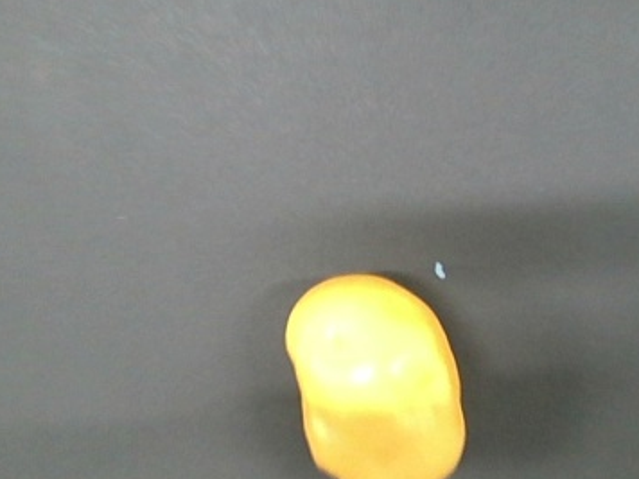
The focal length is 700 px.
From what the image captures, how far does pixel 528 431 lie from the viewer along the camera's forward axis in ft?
0.959

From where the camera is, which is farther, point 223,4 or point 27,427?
point 27,427

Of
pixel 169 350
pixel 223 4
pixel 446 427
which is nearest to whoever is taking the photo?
pixel 446 427

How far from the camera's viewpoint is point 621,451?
29.1 cm

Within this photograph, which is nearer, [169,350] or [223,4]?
[223,4]

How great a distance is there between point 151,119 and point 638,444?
0.246m

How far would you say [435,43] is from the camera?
268 mm

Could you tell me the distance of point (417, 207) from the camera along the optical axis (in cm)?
27.9

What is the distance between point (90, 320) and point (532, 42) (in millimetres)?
209

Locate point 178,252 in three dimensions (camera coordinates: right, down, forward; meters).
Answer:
(-0.057, 0.005, 0.288)

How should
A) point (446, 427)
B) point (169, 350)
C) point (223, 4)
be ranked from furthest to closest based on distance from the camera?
point (169, 350), point (223, 4), point (446, 427)

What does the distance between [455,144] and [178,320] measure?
13.4 centimetres

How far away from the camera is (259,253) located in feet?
0.938

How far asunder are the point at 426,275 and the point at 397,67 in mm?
83

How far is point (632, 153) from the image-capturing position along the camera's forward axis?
270 millimetres

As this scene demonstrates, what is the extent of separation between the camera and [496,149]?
273mm

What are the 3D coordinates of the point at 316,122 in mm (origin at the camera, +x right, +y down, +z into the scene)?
(-1, -45, 276)

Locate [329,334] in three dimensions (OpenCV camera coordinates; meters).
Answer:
(0.004, 0.034, 0.246)

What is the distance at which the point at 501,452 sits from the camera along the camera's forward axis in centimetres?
29.5

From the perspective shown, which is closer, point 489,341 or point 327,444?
point 327,444

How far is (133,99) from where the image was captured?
27.9cm

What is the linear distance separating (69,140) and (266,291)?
0.097m

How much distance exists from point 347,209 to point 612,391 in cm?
13.9
